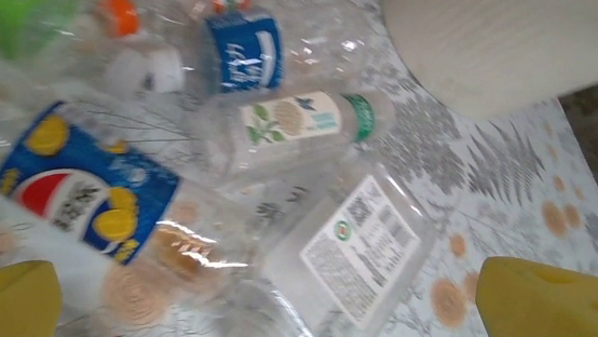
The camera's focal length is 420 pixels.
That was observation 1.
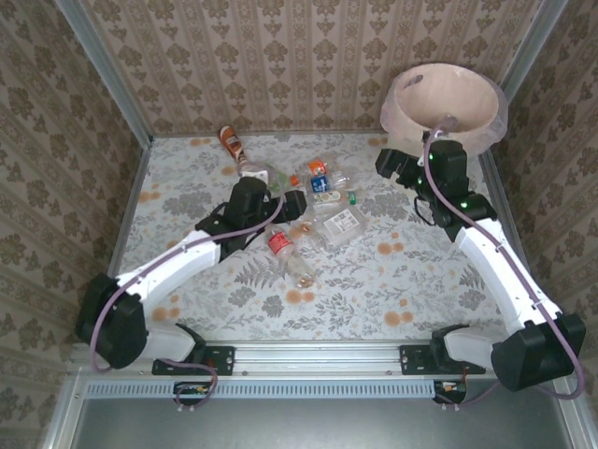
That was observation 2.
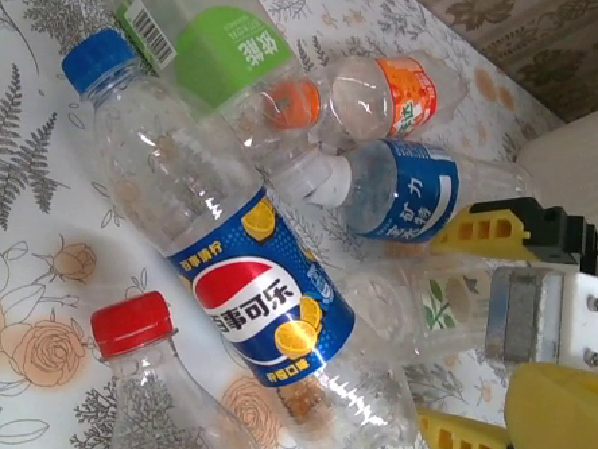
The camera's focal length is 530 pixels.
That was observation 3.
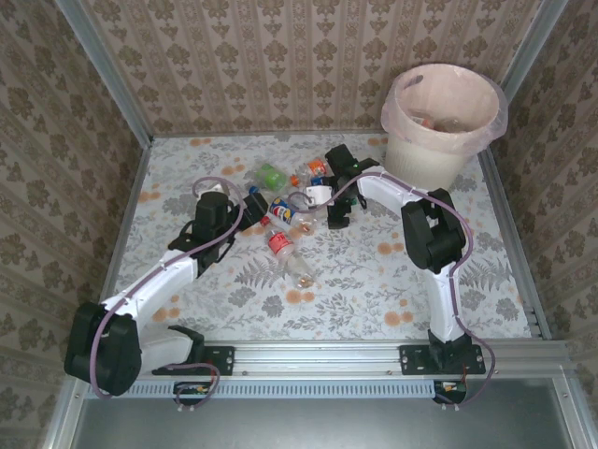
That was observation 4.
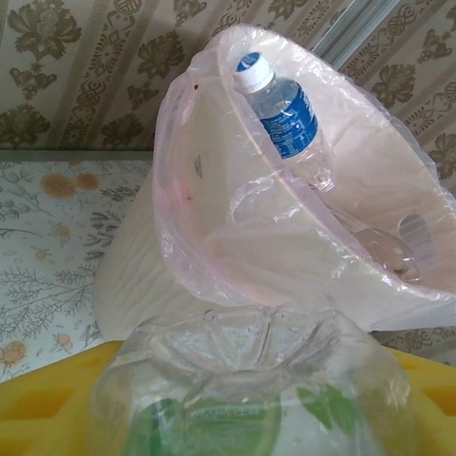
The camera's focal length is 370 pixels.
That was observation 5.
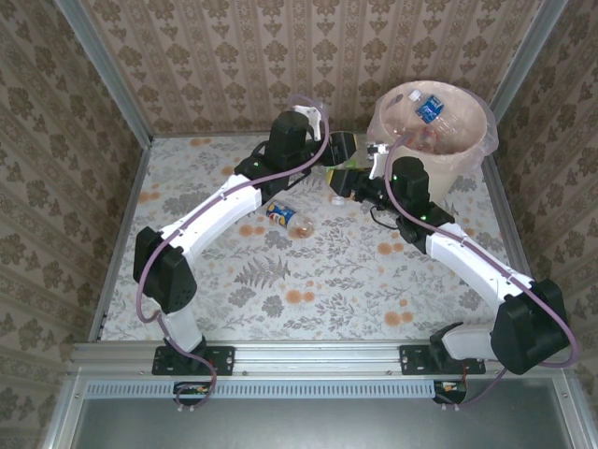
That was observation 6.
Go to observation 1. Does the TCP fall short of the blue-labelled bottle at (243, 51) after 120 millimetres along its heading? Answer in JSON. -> {"estimate": true}
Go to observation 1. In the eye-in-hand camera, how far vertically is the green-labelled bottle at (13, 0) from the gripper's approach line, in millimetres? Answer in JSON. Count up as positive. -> {"up_mm": 35}
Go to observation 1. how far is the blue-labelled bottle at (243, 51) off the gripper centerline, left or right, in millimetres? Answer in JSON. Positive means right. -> {"right_mm": -13}
